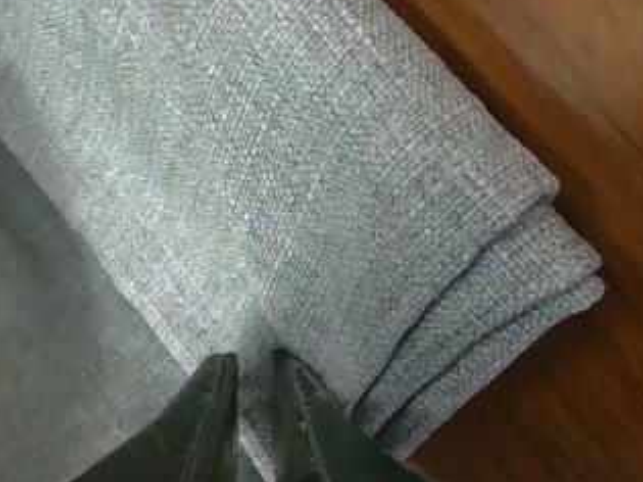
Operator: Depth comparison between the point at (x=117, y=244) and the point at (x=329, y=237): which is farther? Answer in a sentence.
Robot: In this photo, of the point at (x=117, y=244) and the point at (x=329, y=237), the more distant one is the point at (x=117, y=244).
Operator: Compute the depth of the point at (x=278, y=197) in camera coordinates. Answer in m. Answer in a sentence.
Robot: The estimated depth of the point at (x=278, y=197) from the camera is 0.128 m.
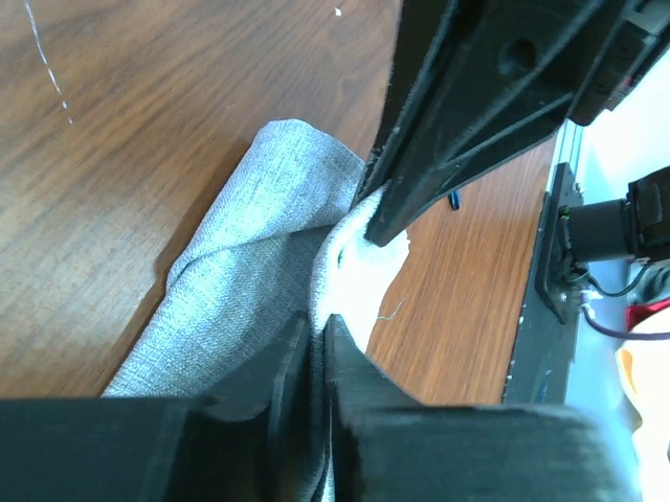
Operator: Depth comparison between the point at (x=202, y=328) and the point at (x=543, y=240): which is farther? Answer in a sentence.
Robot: In this photo, of the point at (x=202, y=328) and the point at (x=543, y=240), the more distant one is the point at (x=543, y=240).
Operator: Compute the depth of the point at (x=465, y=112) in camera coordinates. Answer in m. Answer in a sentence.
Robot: The estimated depth of the point at (x=465, y=112) from the camera is 0.108 m.
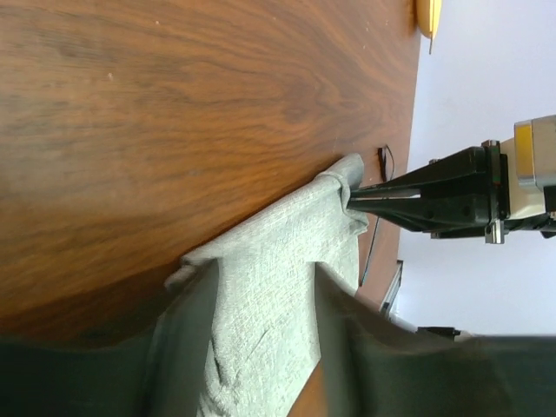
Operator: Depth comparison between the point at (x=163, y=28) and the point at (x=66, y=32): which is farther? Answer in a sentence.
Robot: In this photo, of the point at (x=163, y=28) and the point at (x=66, y=32), the more distant one is the point at (x=163, y=28).
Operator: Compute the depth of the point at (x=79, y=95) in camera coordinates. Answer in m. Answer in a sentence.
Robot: The estimated depth of the point at (x=79, y=95) from the camera is 0.099 m.
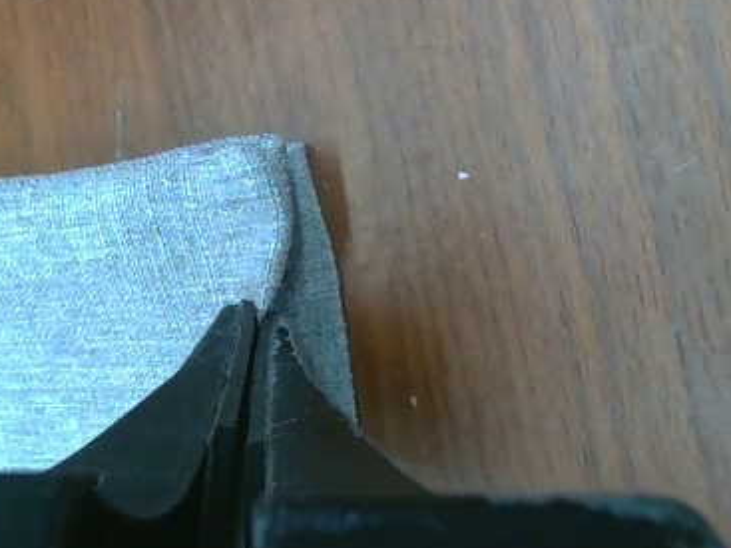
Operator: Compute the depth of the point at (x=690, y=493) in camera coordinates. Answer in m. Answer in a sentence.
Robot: The estimated depth of the point at (x=690, y=493) from the camera is 0.163 m.
